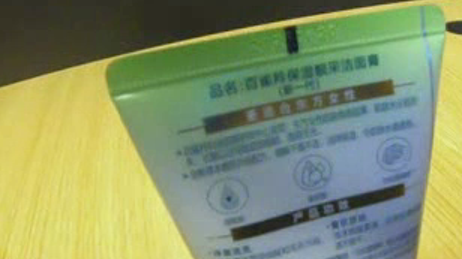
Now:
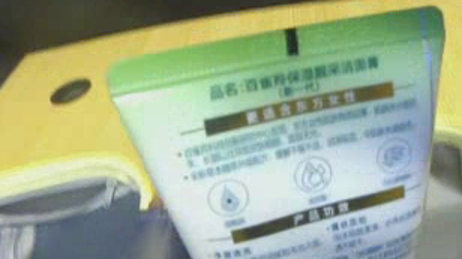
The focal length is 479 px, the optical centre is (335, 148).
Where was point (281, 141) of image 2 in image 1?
moved
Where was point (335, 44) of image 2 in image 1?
moved
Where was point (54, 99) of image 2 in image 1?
out of view
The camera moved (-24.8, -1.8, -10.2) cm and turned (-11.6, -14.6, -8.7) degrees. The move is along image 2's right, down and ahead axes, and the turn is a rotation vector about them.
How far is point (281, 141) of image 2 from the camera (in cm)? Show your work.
In image 1: it moved, so can't triangulate
Depth ~ 7.1 cm
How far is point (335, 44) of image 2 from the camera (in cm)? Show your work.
In image 1: it moved, so can't triangulate
Depth ~ 6.8 cm
